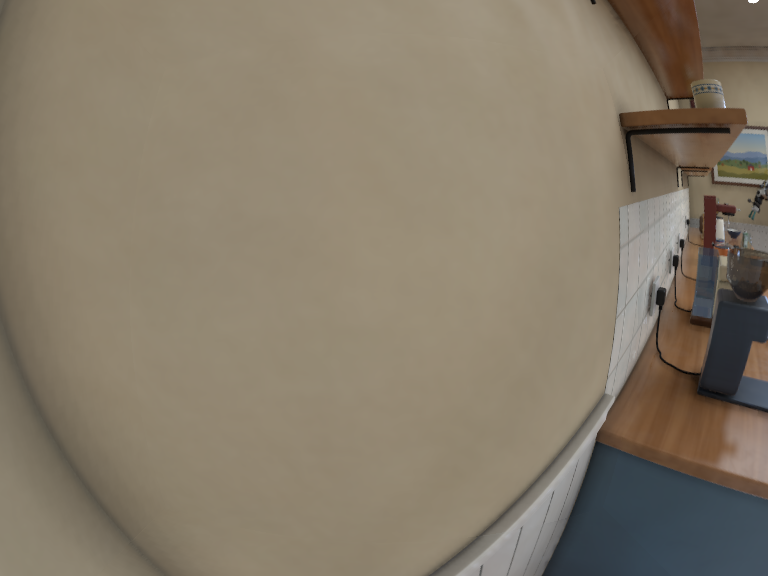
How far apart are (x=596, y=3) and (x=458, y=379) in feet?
2.288

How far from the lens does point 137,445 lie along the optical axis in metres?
0.094

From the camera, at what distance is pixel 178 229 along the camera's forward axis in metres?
0.099

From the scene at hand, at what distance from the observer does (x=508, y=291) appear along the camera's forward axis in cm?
21.5

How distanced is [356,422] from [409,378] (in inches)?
1.48

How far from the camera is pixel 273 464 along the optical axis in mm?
132

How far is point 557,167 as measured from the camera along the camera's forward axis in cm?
24.1

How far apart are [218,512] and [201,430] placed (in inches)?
1.97

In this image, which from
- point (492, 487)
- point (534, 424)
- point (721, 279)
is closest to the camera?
point (492, 487)

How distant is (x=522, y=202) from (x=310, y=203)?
157 millimetres

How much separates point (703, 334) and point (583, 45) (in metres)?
0.878

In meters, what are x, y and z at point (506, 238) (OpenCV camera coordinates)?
(0.082, -0.033, 0.206)

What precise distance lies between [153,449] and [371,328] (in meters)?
0.115

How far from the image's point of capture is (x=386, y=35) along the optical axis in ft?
0.435

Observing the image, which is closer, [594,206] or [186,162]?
[186,162]

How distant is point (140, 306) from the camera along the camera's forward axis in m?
0.094

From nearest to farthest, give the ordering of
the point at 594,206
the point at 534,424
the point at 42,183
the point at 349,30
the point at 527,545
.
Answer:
the point at 42,183
the point at 349,30
the point at 534,424
the point at 594,206
the point at 527,545

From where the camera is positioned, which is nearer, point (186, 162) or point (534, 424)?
point (186, 162)

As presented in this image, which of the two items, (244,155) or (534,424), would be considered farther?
(534,424)

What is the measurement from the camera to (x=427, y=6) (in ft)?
0.470

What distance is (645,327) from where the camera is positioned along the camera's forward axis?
632mm

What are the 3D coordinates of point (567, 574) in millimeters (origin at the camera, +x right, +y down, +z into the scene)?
(538, 840, 572)

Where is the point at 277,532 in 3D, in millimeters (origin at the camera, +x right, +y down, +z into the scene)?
(-58, 134, 136)
